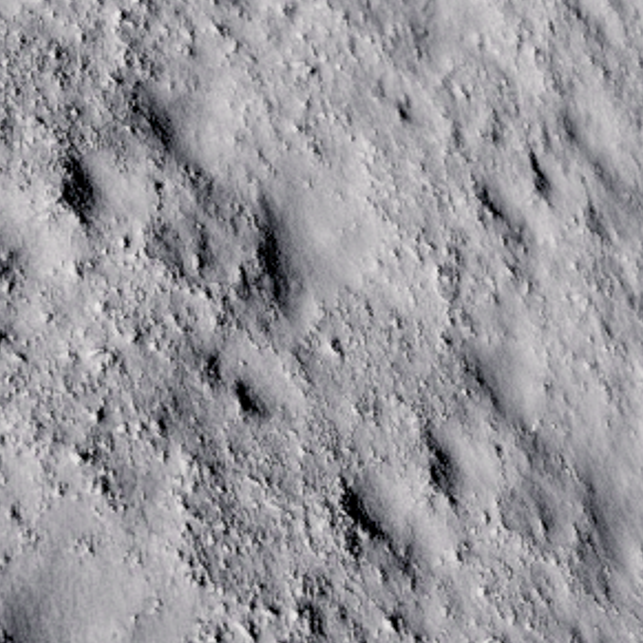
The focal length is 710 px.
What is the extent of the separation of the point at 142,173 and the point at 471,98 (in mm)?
4649

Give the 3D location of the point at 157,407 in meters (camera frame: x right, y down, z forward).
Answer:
(-1.32, 0.68, 5.44)

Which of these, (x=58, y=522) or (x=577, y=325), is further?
(x=577, y=325)

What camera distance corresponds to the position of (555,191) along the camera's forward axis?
9.36 metres

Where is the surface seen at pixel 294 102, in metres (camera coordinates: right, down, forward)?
(-0.34, -2.29, 7.48)

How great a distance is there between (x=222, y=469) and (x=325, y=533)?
1.03 metres

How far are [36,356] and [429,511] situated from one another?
3.71 metres

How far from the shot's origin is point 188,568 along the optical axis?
5.13 metres

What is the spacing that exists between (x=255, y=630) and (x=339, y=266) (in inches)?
135

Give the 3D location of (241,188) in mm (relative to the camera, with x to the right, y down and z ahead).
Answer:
(-808, -1268, 6743)

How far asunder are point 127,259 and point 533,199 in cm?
529

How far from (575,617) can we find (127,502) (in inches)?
173

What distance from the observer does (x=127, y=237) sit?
19.1ft

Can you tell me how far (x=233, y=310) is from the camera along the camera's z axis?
20.3ft

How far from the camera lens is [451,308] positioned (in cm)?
770

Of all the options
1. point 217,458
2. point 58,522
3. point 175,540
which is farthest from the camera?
point 217,458

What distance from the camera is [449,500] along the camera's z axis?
679 centimetres

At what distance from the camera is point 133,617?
478cm

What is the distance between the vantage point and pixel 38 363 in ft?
16.4

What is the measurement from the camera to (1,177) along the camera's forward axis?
536 cm

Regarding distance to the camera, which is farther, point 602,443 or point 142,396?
point 602,443

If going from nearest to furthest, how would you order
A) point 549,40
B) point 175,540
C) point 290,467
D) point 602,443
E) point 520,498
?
point 175,540 → point 290,467 → point 520,498 → point 602,443 → point 549,40

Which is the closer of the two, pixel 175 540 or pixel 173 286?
pixel 175 540
